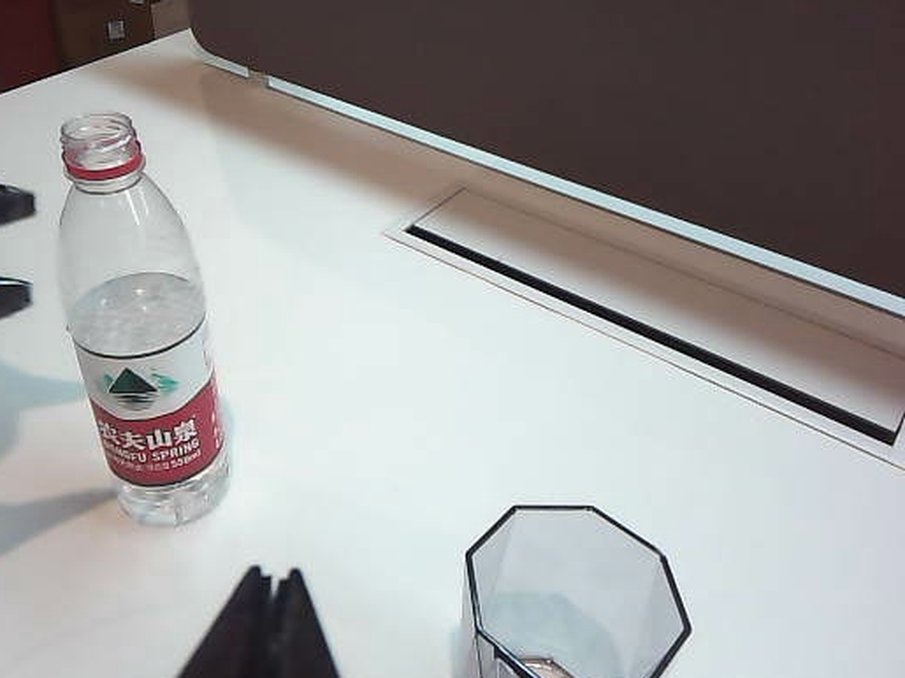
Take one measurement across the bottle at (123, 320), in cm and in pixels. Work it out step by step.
True size: about 5.9 cm
Opposite edges: (71, 331), (205, 304)
Size in pixels = sqrt((205 - 71)^2 + (331 - 304)^2) = 137 px
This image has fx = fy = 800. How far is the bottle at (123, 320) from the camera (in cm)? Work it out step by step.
Distance = focal length * true size / size in pixels = 800 * 5.9 / 137 = 34.5 cm
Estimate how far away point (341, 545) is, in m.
0.432
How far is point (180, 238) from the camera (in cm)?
35.4
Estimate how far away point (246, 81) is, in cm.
93.7
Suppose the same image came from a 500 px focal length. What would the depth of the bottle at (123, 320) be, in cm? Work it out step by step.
Distance = focal length * true size / size in pixels = 500 * 5.9 / 137 = 21.5 cm
